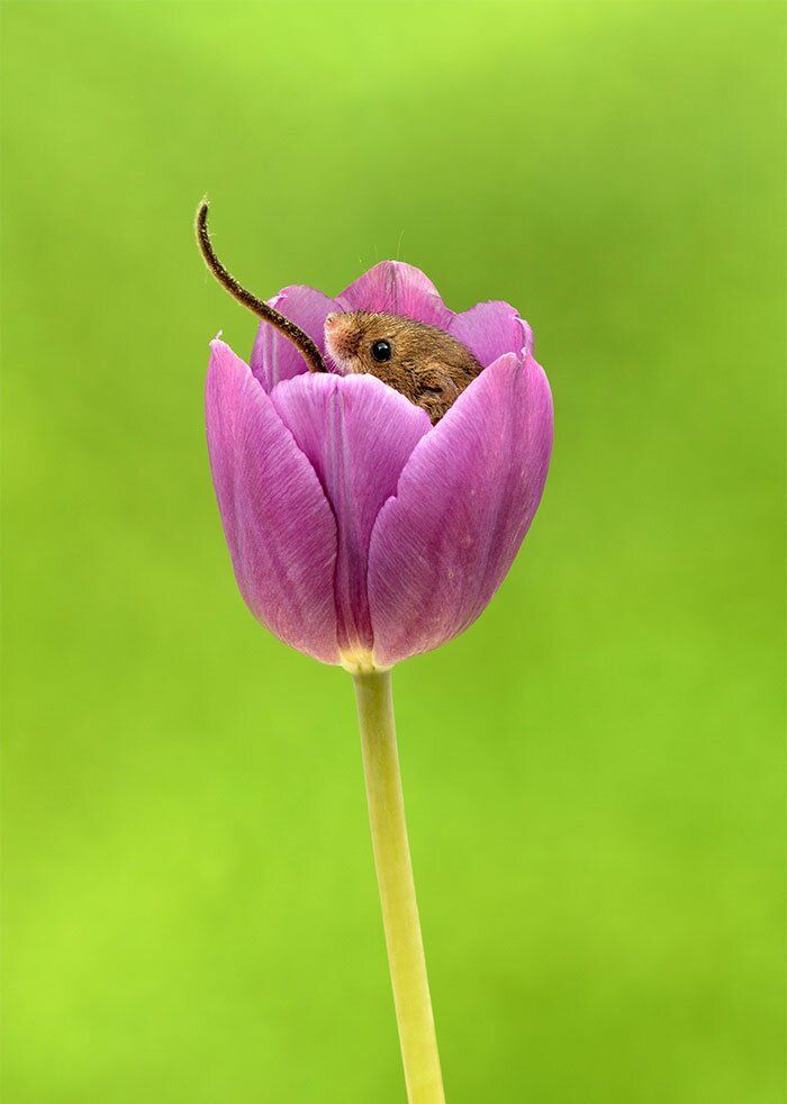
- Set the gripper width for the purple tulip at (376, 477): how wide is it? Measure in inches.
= 1.8
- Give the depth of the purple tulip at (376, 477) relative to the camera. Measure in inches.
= 10.9
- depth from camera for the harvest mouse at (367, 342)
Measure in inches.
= 11.7
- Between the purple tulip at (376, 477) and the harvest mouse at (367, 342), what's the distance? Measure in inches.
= 1.1
